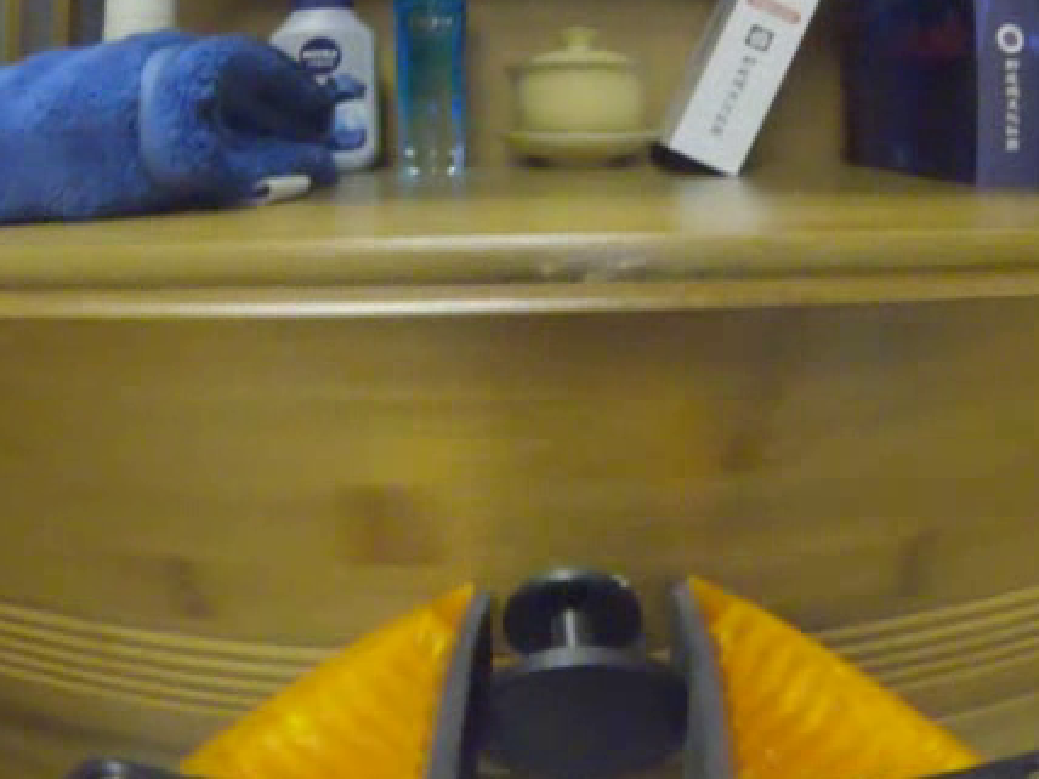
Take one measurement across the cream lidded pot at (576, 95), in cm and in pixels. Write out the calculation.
Real size ~ 6.6 cm
Opposite edges: (513, 97), (644, 97)
Apparent size = 644 - 513 = 131 px
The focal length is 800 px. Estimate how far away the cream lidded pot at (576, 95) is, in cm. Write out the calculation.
Depth = focal length * real size / apparent size = 800 * 6.6 / 131 = 40.3 cm
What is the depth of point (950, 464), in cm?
15.1
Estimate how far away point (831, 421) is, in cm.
14.8
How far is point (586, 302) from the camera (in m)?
0.141
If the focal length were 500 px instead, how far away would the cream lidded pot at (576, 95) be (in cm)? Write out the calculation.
Depth = focal length * real size / apparent size = 500 * 6.6 / 131 = 25.2 cm
